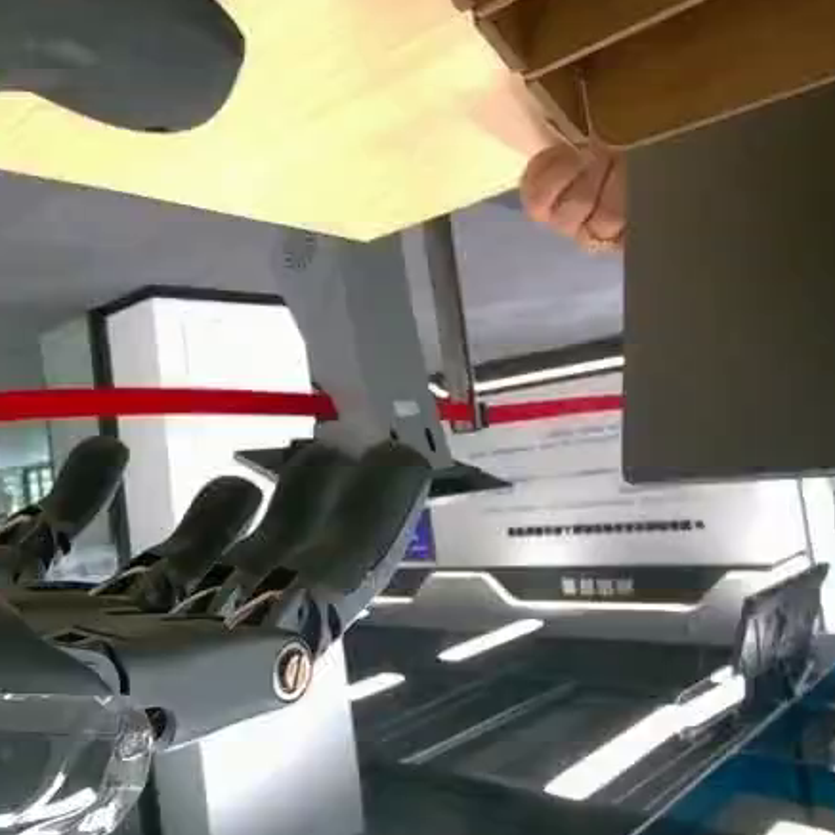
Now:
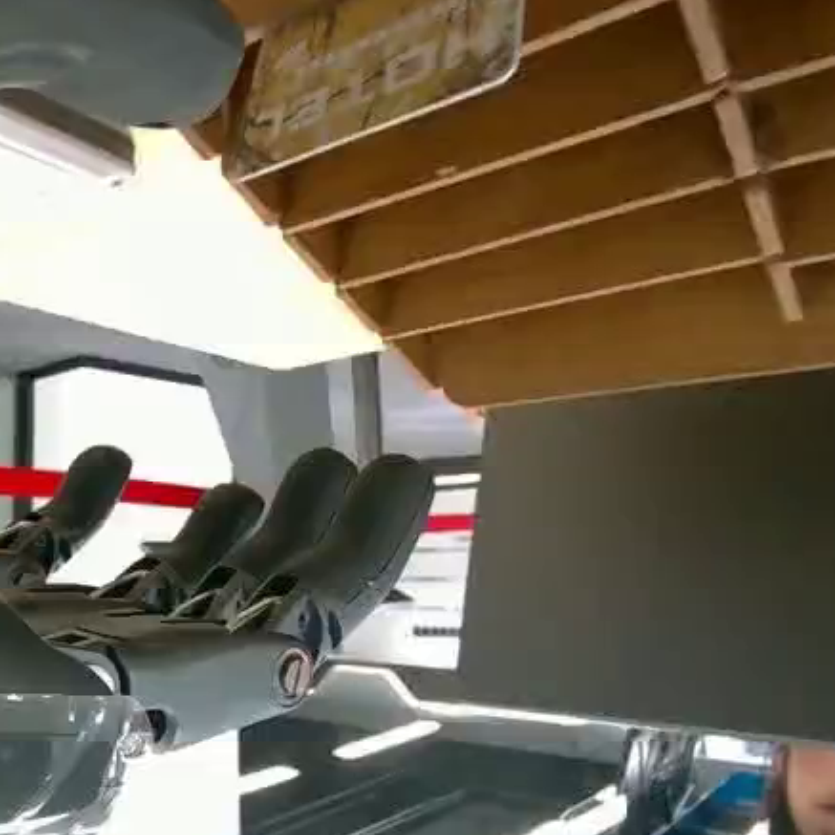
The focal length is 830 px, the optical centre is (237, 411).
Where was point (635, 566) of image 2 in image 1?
[823, 312]
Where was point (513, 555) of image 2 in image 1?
[676, 327]
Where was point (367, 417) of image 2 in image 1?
[450, 321]
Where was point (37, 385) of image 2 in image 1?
[110, 320]
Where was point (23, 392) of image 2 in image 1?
[97, 329]
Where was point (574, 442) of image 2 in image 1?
[735, 199]
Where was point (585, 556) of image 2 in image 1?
[762, 313]
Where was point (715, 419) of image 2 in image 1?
out of view
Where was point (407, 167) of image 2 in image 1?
out of view
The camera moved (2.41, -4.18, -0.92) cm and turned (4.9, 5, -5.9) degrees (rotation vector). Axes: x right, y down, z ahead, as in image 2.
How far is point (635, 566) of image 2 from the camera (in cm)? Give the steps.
In image 1: (823, 312)
Lens distortion: small
Corrected for the turn = (823, 312) rotated by (-4.9, -5, 5.9) degrees = (722, 440)
Disparity in y = 440 - 566 = -126 px
Pixels from centre = 440 - 411 = 29 px
Depth = (focal length × move down - pixels from centre × move ahead) / disparity = (830 × (-4.18) - 29 × (-0.92)) / (-126) = (-3469.4 - (-26.68)) / (-126) = -3442.72 / (-126) = 27.3 cm
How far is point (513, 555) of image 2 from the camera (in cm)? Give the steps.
In image 1: (676, 327)
Lens distortion: small
Corrected for the turn = (676, 327) rotated by (-4.9, -5, 5.9) degrees = (589, 440)
Disparity in y = 440 - 555 = -115 px
Pixels from centre = 440 - 411 = 29 px
Depth = (focal length × move down - pixels from centre × move ahead) / disparity = (830 × (-4.18) - 29 × (-0.92)) / (-115) = (-3469.4 - (-26.68)) / (-115) = -3442.72 / (-115) = 29.9 cm
